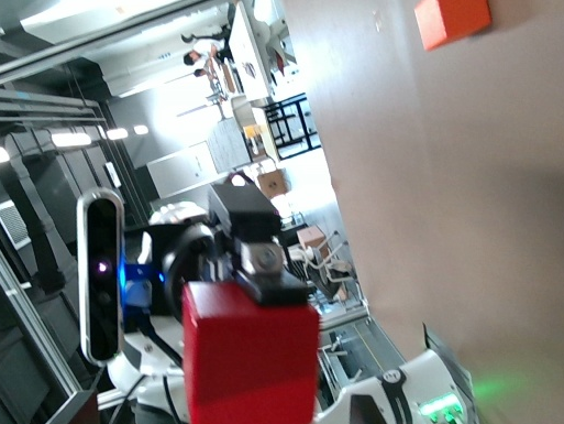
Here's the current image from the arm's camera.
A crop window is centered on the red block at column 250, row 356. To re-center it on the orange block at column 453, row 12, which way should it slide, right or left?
Right
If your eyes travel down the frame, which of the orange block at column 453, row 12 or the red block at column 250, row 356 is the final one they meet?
The red block
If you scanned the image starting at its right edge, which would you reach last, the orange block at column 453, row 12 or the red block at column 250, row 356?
The red block
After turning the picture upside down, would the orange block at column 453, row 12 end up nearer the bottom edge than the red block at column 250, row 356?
Yes
